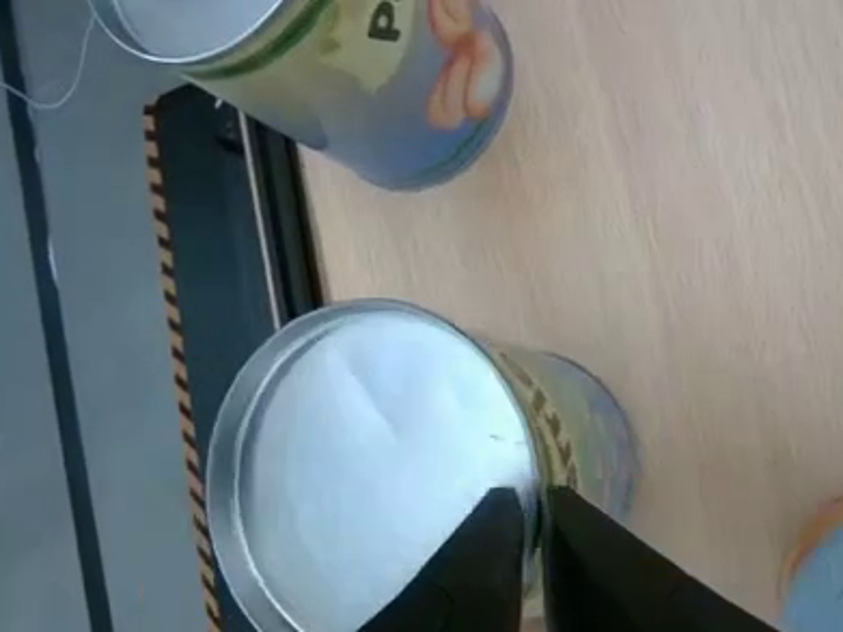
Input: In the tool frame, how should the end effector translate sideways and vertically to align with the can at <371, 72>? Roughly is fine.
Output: 3 centimeters left / 7 centimeters up
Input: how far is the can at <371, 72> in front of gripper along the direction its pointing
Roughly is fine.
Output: about 8 centimeters
